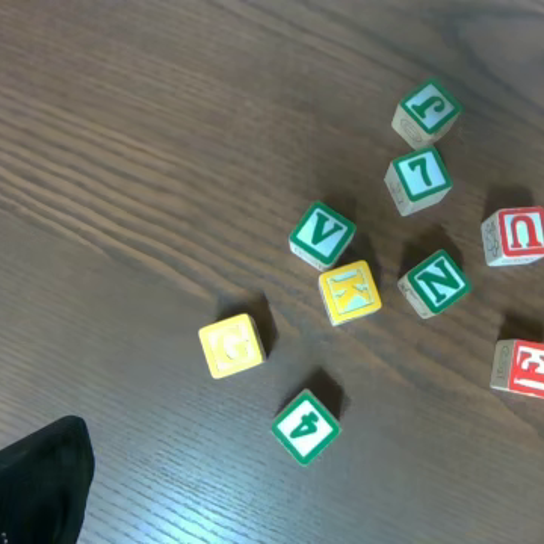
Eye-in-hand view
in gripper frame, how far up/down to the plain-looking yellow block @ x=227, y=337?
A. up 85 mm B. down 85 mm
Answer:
B. down 85 mm
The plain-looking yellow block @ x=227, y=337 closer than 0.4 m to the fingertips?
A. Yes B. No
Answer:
A. Yes
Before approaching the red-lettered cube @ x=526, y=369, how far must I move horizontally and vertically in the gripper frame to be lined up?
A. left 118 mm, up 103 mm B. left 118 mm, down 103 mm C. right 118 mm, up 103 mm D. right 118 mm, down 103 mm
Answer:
D. right 118 mm, down 103 mm
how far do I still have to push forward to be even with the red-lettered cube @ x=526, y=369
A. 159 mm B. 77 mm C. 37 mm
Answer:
A. 159 mm
